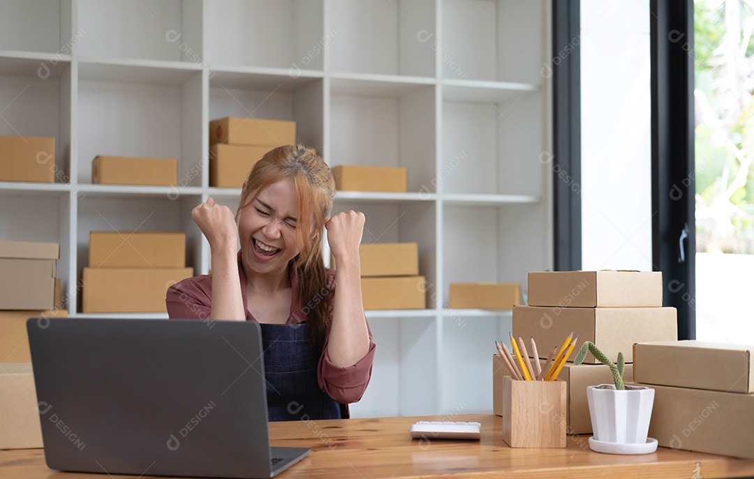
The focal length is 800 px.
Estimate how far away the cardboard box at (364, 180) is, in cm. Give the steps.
Edges: (334, 178), (407, 180)
Real size across the view: about 28.2 cm
Apparent size = sqrt((407 - 334)^2 + (180 - 178)^2) = 73 px
Distance = focal length * real size / apparent size = 800 * 28.2 / 73 = 309.0 cm
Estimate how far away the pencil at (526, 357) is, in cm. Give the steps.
Edges: (519, 336), (527, 379)
Real size across the view: about 7.8 cm
Apparent size = sqrt((527 - 519)^2 + (379 - 336)^2) = 44 px
Distance = focal length * real size / apparent size = 800 * 7.8 / 44 = 141.8 cm
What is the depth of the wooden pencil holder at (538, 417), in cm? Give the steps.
Edges: (534, 380), (534, 448)
Real size across the view: about 11.3 cm
Apparent size = 448 - 380 = 68 px
Distance = focal length * real size / apparent size = 800 * 11.3 / 68 = 132.9 cm
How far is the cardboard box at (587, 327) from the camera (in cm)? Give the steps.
Edges: (512, 333), (677, 334)
Real size across the view: about 31.9 cm
Apparent size = sqrt((677 - 512)^2 + (334 - 333)^2) = 165 px
Distance = focal length * real size / apparent size = 800 * 31.9 / 165 = 154.7 cm
